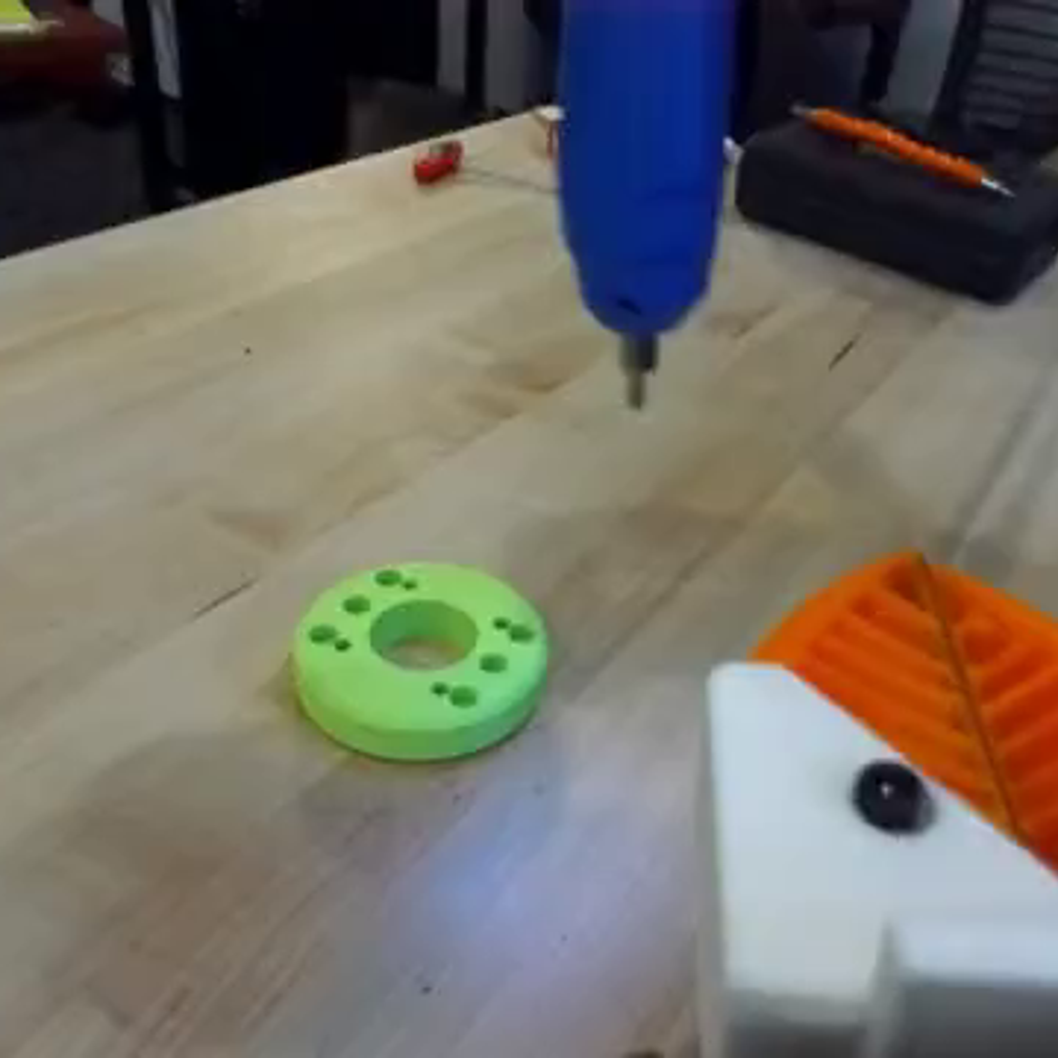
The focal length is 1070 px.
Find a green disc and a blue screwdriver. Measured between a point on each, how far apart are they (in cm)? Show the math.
Green disc: at (418, 642), depth ≈ 40.1 cm
Blue screwdriver: at (642, 45), depth ≈ 24.0 cm
Difference in the image plane ≈ 17.2 cm
Depth difference = 40.1 − 24.0 = 16.1 cm
Total distance = √(difference in the image plane² + depth difference²) = √(17.2² + 16.1²) = 23.6 cm
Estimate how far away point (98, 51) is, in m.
1.370
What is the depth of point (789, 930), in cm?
9.6
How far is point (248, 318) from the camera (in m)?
0.596
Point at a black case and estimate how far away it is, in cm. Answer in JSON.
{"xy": [974, 239], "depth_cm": 75.1}
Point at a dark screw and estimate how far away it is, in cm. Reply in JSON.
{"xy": [889, 789], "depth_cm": 11.2}
